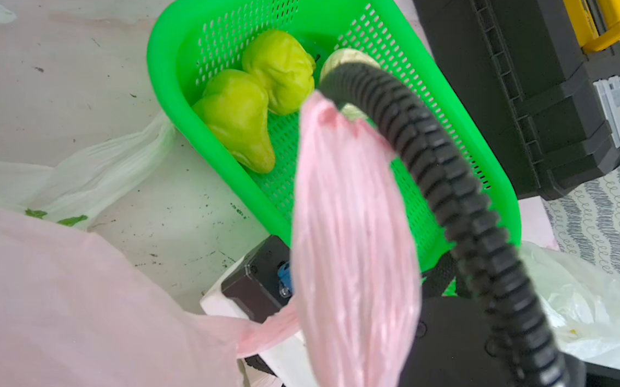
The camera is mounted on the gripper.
From this vantage point, how far off is point <17, 153>?
31.0 centimeters
I'd like the distance from the camera to point <603, 314>.
32.8 centimeters
What's the camera-distance offset of point <544, 138> beyond point <12, 142>?
12.6 centimeters
Who's farther from the camera here, point <50, 91> or point <438, 35>?
point <438, 35>
Let me know the depth of point <57, 126>.
32.5 centimeters
If you stretched a string from point <12, 142> straight to point <50, 91>, how long would it be?
4.8 centimeters
If I drew a straight line from point <603, 314> to point <438, 35>, how long would it be?
40.6 centimeters
